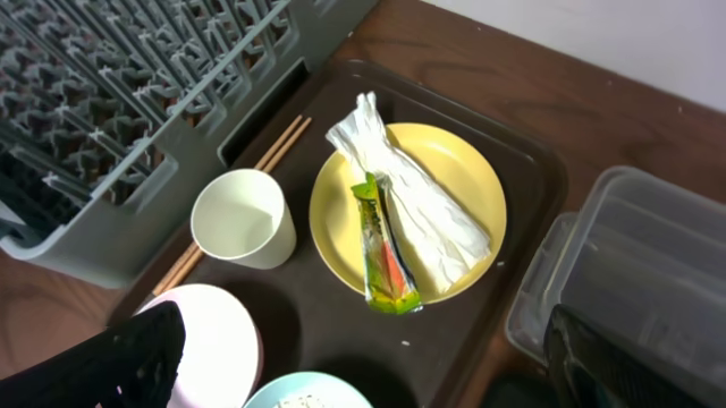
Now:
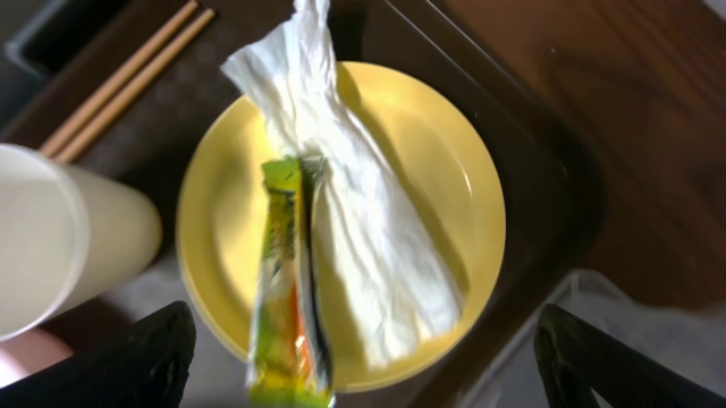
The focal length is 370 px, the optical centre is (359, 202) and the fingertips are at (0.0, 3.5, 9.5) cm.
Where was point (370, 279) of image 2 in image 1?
[428, 235]
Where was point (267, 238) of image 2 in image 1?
[362, 221]
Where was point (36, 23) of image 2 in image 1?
[230, 136]
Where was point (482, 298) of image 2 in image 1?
[500, 237]
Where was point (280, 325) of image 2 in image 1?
[379, 265]
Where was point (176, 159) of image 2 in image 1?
[299, 196]
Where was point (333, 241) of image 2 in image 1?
[401, 220]
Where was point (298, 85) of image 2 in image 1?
[365, 139]
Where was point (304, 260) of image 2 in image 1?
[387, 229]
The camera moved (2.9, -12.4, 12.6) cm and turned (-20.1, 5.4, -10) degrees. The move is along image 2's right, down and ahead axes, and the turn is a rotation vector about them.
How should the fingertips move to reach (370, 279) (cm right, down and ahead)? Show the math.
Match in image 1: (428, 235)
Lens distortion: small
Corrected for the turn = (428, 235) rotated by (20.1, -5.4, 10) degrees = (398, 113)
Parallax in y = 113 - 279 = -166 px
Pixels from centre = 113 - 202 = -89 px
Depth = (focal length · move down - pixels from centre · move ahead) / parallax = (370 · (-12.4) - (-89) · 12.6) / (-166) = (-4588 - (-1121.4)) / (-166) = -3466.6 / (-166) = 20.9 cm
Right of the camera = (x - centre x) · depth / focal length = (370 - 359) · 20.9 / 370 = 0.6 cm
Down from the camera = (y - centre y) · depth / focal length = (279 - 202) · 20.9 / 370 = 4.3 cm
From the fingertips = (right, down, depth) - fingertips = (0.6, 4.3, 20.9) - (0.0, 3.5, 9.5) = (0.6, 0.8, 11.4) cm
Is that point where the fingertips would close? no
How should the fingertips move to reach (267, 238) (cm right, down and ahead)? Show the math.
Match in image 1: (362, 221)
Lens distortion: small
Corrected for the turn = (362, 221) rotated by (20.1, -5.4, 10) degrees = (334, 85)
Parallax in y = 85 - 238 = -153 px
Pixels from centre = 85 - 202 = -117 px
Depth = (focal length · move down - pixels from centre · move ahead) / parallax = (370 · (-12.4) - (-117) · 12.6) / (-153) = (-4588 - (-1474.2)) / (-153) = -3113.8 / (-153) = 20.4 cm
Right of the camera = (x - centre x) · depth / focal length = (267 - 359) · 20.4 / 370 = -5.1 cm
Down from the camera = (y - centre y) · depth / focal length = (238 - 202) · 20.4 / 370 = 2.0 cm
From the fingertips = (right, down, depth) - fingertips = (-5.1, 2.0, 20.4) - (0.0, 3.5, 9.5) = (-5.1, -1.5, 10.9) cm
Is that point where the fingertips would close? no
